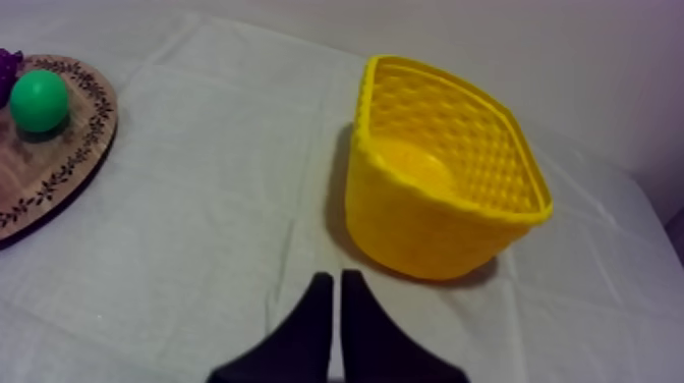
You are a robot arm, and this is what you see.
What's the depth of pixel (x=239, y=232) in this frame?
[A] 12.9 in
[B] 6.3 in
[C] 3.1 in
[A]

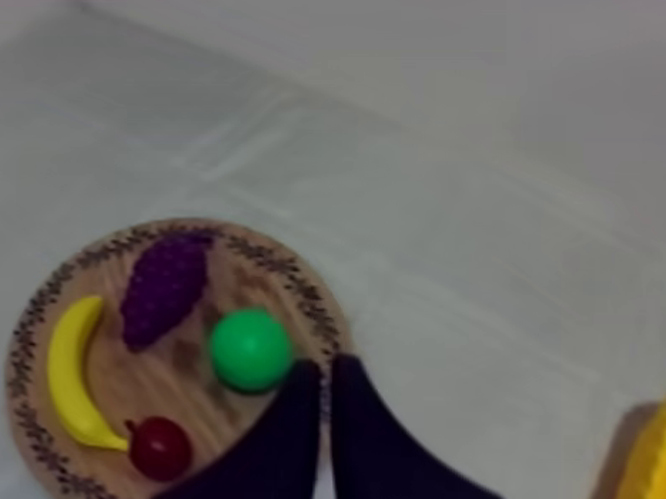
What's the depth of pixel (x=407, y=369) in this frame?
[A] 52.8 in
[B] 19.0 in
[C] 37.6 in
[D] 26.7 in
[B]

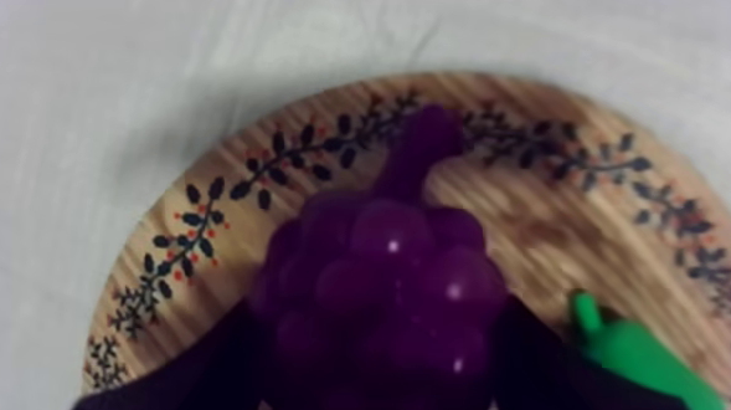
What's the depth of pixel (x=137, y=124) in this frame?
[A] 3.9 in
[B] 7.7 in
[B]

